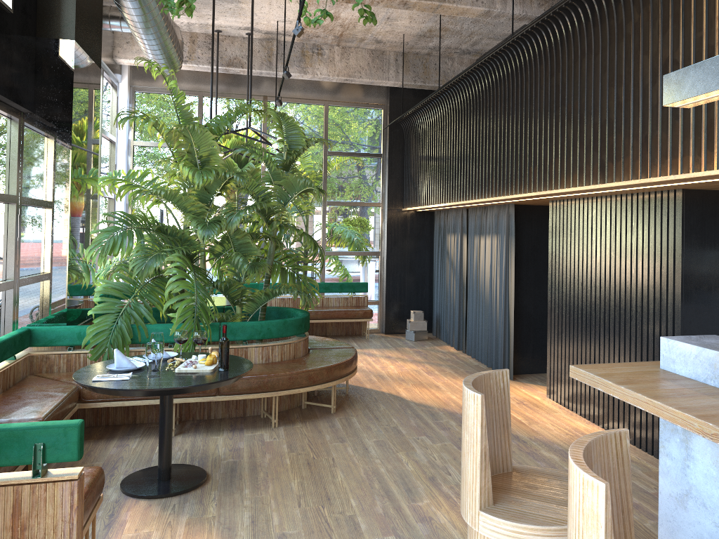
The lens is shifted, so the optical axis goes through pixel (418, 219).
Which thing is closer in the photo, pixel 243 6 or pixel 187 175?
pixel 187 175

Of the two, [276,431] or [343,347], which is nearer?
[276,431]

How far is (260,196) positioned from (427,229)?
4422mm

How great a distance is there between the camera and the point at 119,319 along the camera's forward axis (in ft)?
17.2

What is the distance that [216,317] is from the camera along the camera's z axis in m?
5.67

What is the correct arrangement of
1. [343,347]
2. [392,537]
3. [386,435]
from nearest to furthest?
[392,537] < [386,435] < [343,347]

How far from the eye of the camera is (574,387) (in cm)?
588

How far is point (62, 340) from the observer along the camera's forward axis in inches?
204

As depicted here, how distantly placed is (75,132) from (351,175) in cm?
519

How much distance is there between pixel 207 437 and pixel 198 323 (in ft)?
3.04

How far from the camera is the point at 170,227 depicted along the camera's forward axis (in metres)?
6.03

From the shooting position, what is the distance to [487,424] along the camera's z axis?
98.2 inches

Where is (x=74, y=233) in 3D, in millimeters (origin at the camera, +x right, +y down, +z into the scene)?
(-3030, 121, 5488)

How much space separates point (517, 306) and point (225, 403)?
350 cm

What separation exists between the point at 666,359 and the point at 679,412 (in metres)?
0.72

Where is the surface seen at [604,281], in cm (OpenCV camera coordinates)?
(162, 54, 544)

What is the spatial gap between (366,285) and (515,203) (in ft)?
12.5

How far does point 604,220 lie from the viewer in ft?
17.9

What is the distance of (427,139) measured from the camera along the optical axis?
900cm

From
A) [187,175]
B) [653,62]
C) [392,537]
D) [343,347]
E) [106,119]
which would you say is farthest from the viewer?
[106,119]

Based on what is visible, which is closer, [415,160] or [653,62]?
[653,62]

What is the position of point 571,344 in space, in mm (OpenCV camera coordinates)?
(1461, 1196, 5949)

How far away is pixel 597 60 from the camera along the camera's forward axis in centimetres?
474
